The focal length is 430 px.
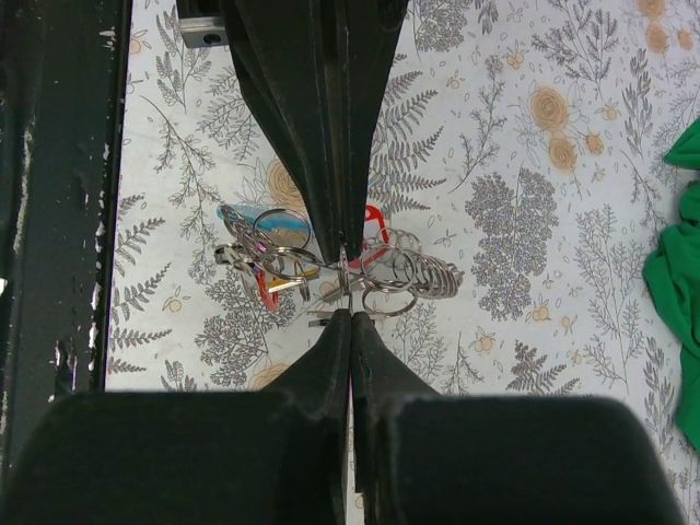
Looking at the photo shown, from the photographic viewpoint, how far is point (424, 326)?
12.68 inches

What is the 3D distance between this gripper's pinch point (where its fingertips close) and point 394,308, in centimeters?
17.0

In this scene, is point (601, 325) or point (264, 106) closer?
point (264, 106)

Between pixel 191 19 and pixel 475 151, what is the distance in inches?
10.01

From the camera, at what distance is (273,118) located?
153 mm

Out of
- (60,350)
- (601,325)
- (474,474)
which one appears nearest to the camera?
(474,474)

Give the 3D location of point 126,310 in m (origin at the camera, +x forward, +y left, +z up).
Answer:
(0.266, 0.142, -0.027)

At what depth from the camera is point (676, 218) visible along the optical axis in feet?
1.325

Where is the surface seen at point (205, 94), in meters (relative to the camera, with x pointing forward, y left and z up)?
(0.290, 0.101, 0.118)

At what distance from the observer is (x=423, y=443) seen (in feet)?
0.104

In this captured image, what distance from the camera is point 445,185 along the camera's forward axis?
336mm

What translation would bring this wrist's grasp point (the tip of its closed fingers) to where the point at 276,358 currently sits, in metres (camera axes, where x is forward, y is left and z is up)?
(0.141, 0.052, -0.043)

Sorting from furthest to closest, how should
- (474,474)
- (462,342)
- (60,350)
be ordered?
(462,342)
(60,350)
(474,474)

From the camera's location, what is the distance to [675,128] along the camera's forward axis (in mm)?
413

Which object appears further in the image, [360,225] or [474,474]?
[360,225]

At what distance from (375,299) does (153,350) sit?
151mm

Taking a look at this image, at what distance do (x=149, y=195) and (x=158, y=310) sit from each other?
0.074m

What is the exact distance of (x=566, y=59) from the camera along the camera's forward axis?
0.381 meters

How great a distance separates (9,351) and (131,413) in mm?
284

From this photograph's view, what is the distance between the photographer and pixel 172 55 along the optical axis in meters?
0.286

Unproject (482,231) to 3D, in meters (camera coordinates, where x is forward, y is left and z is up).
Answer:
(0.343, -0.103, 0.029)

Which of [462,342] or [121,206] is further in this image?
[462,342]

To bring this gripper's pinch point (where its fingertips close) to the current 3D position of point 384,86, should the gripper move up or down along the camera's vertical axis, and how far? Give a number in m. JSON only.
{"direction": "up", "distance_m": 0.069}

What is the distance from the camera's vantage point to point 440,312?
32.7 cm

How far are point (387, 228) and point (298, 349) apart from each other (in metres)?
0.108

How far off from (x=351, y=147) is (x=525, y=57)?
0.321m

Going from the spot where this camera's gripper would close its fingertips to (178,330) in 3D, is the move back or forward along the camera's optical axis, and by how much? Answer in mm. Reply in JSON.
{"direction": "forward", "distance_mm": 125}
